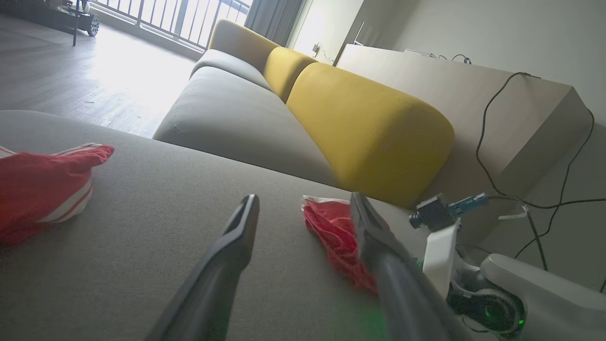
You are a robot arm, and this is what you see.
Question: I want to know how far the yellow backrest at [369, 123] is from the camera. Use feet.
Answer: 2.7

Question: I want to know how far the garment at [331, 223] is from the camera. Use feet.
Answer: 1.2

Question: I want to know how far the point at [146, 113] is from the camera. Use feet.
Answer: 4.5

